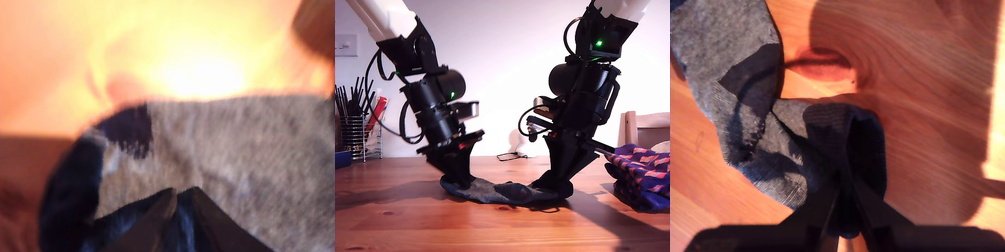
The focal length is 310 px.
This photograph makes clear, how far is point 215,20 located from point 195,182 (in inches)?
2.99

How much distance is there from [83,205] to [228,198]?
2.39 inches

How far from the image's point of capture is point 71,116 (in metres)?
0.135

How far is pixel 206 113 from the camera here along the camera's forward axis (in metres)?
0.139

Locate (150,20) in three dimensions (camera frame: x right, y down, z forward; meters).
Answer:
(-0.008, -0.048, 0.141)

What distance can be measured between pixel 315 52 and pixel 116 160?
0.360ft

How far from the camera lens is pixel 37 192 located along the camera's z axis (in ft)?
0.430

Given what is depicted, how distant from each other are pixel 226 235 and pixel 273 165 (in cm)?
5.7

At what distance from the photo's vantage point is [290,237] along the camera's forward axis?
13.5cm

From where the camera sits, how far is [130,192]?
5.02 inches

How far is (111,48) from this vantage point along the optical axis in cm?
13.8

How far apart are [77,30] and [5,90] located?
40mm

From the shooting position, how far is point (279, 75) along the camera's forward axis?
149mm

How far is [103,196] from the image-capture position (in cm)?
12.6

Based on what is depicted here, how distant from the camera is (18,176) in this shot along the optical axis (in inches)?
5.13

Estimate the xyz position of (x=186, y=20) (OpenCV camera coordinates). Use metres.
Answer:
(0.009, -0.049, 0.144)

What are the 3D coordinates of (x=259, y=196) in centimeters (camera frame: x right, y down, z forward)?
(4.0, 3.1, 13.4)

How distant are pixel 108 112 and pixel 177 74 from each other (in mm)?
36
